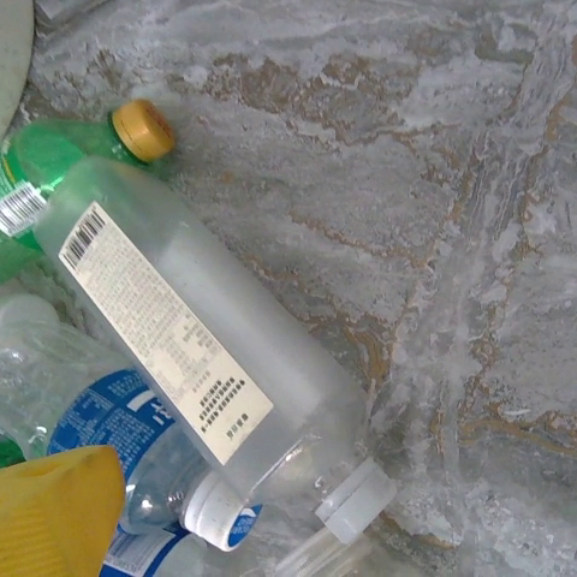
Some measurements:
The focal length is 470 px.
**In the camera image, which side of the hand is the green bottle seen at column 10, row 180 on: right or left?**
left

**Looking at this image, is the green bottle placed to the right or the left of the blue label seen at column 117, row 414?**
left

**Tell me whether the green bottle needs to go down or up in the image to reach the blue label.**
down

